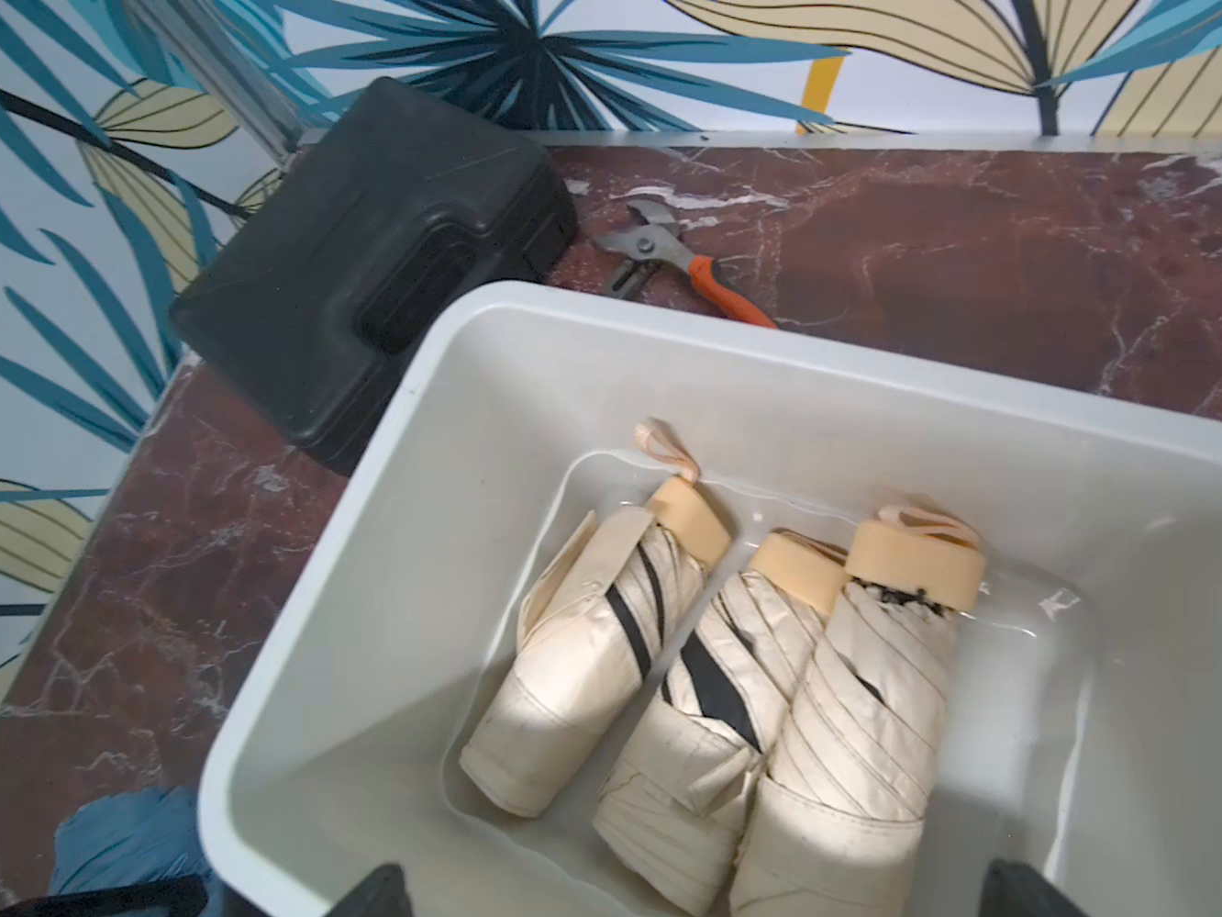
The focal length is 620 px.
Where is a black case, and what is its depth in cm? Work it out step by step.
Pixel: (423, 204)
Edges: (249, 400), (505, 129)
Size in the image = √((505 - 249)² + (400 - 129)²) = 373 px
True size ≈ 22.6 cm
Depth = focal length · true size / size in the image = 620 · 22.6 / 373 = 37.6 cm
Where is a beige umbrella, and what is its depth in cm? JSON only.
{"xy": [673, 805], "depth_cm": 27.1}
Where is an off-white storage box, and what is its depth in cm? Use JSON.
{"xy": [1145, 644], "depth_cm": 20.3}
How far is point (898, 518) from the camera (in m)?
0.261
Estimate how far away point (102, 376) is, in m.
0.518
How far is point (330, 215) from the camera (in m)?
0.412
